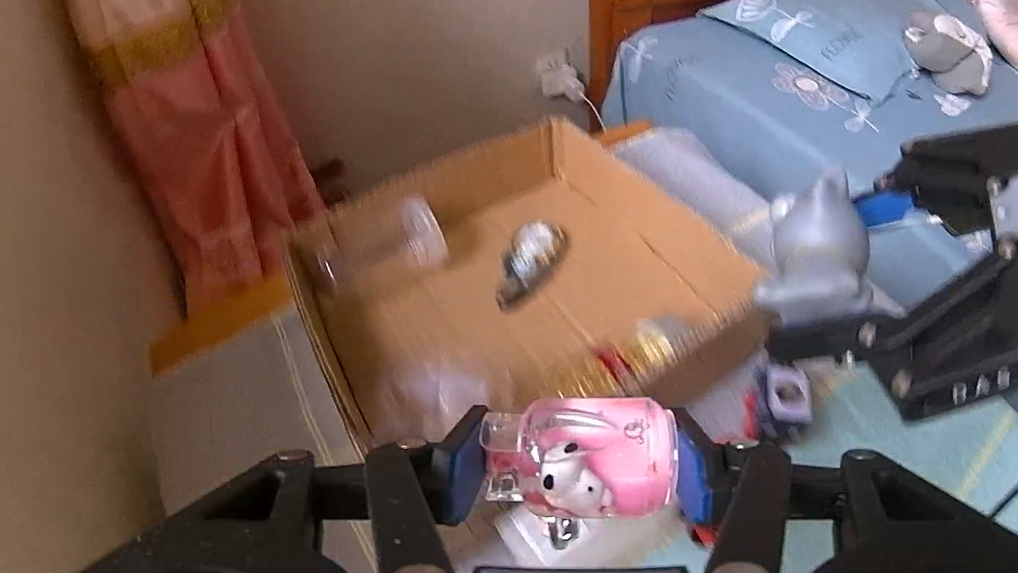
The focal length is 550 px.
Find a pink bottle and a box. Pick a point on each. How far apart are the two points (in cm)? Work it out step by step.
Pink bottle: at (571, 456), depth ≈ 12.6 cm
Box: at (641, 258), depth ≈ 41.2 cm
Gap across the image ≈ 8.0 cm
Depth gap = 41.2 - 12.6 = 28.6 cm
Total distance = √(gap across the image² + depth gap²) = √(8.0² + 28.6²) = 29.7 cm
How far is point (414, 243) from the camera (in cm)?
39.1
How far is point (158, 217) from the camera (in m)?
0.625
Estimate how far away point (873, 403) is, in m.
0.342
